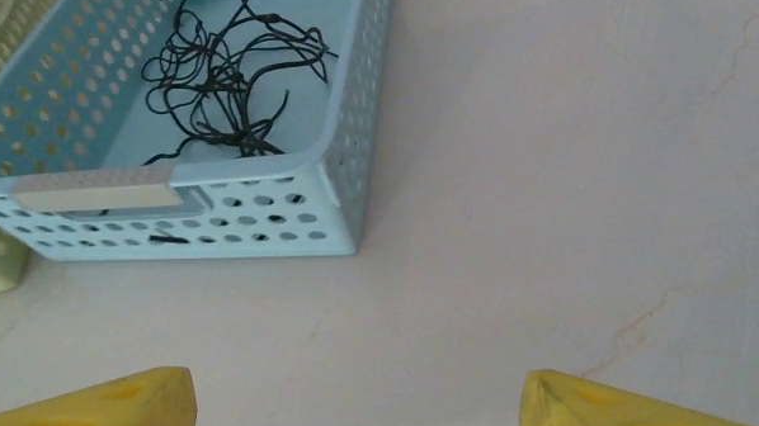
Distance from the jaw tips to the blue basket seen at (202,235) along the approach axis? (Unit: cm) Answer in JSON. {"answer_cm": 14.3}
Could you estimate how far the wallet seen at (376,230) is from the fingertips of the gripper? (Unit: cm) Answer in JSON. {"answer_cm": null}
